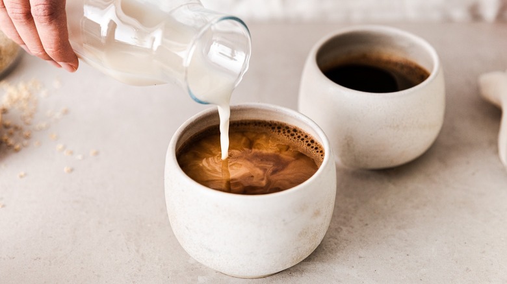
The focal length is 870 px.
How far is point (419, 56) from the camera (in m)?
0.559
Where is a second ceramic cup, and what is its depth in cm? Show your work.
Pixel: (372, 111)
Endpoints: (320, 41), (423, 152)
Size in pixels = √((423 − 320)² + (152 − 41)²) = 151 px
True size ≈ 9.1 cm
Depth = focal length × true size / size in pixels = 870 × 9.1 / 151 = 52.4 cm
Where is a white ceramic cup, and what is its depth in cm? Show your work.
Pixel: (249, 216)
Endpoints: (168, 207), (333, 206)
Size in pixels = √((333 − 168)² + (207 − 206)²) = 165 px
True size ≈ 8.4 cm
Depth = focal length × true size / size in pixels = 870 × 8.4 / 165 = 44.3 cm
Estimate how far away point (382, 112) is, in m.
0.508
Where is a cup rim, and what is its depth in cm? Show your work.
Pixel: (249, 106)
Endpoints: (167, 150), (329, 148)
Size in pixels = √((329 − 167)² + (150 − 148)²) = 162 px
True size ≈ 8.9 cm
Depth = focal length × true size / size in pixels = 870 × 8.9 / 162 = 47.8 cm
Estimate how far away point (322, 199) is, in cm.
44.8
